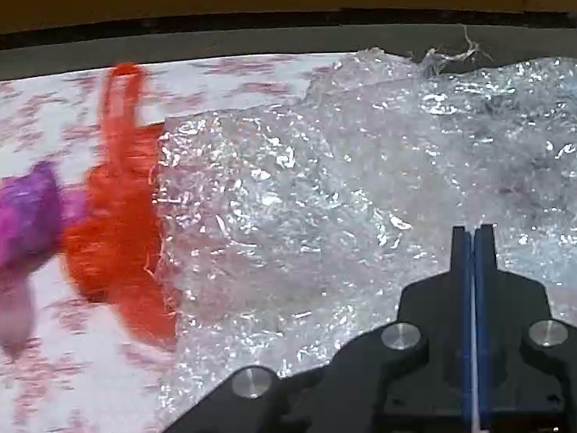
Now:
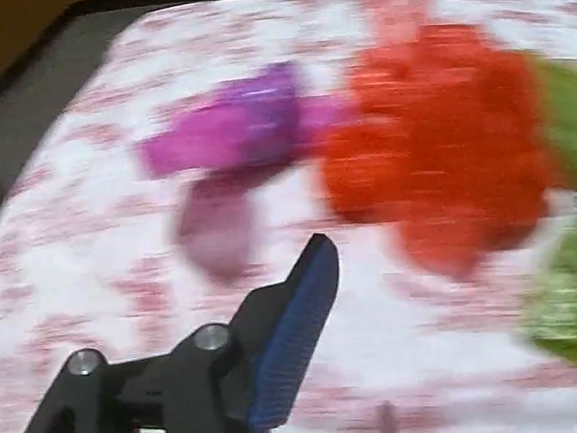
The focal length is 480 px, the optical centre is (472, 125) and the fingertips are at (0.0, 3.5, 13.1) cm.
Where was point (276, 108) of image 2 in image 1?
[31, 208]
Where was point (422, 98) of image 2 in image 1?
[119, 204]
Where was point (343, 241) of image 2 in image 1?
[88, 318]
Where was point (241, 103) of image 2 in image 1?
[9, 204]
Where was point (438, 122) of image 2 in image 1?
[132, 224]
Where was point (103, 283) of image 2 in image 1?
out of view
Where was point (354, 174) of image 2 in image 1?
[86, 265]
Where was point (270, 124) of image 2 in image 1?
[30, 222]
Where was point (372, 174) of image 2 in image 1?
[97, 264]
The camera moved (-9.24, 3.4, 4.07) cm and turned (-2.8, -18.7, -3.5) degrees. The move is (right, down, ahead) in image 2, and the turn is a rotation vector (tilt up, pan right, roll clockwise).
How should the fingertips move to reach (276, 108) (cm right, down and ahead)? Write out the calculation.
Same point in image 1: (31, 208)
Lens distortion: too large to triangulate
Estimated depth: about 24.1 cm
Right of the camera: about -10.5 cm
Down from the camera: about -0.9 cm
Offset = (right, down, depth) - fingertips = (-10.5, -0.9, 24.1) - (0.0, 3.5, 13.1) = (-10.5, -4.4, 11.0) cm
If I closed now, would that point be between the fingertips? no
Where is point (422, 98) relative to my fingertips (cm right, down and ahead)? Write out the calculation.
Same point in image 1: (119, 204)
Lens distortion: too large to triangulate
Estimated depth: about 21.3 cm
Right of the camera = (x - centre x) * depth / focal length = (422 - 472) * 21.3 / 480 = -2.2 cm
Down from the camera = (y - centre y) * depth / focal length = (98 - 125) * 21.3 / 480 = -1.2 cm
Offset = (right, down, depth) - fingertips = (-2.2, -1.2, 21.3) - (0.0, 3.5, 13.1) = (-2.2, -4.7, 8.2) cm
If I closed now, would that point be between the fingertips? no
